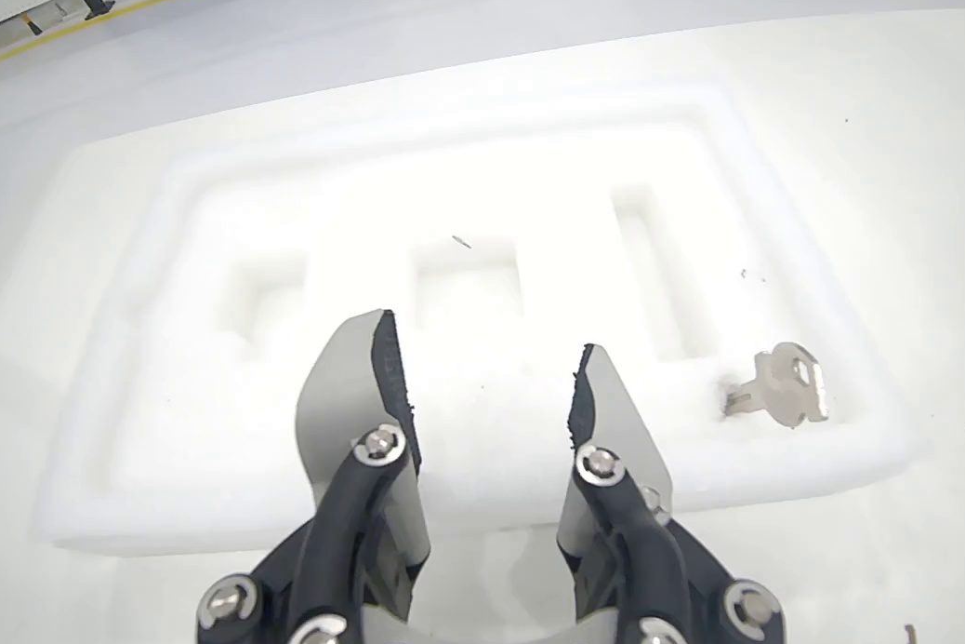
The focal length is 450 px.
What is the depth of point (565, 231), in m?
0.196
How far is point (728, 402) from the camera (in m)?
0.151
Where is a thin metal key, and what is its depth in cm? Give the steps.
Position in the image: (788, 387)
Edge pixels: (775, 419), (790, 343)
Span in pixels = sqrt((790 - 775)^2 + (419 - 343)^2) = 77 px
True span ≈ 2.5 cm
Distance from the camera = focal length * true span / span in pixels = 450 * 2.5 / 77 = 14.6 cm
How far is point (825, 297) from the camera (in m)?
0.159
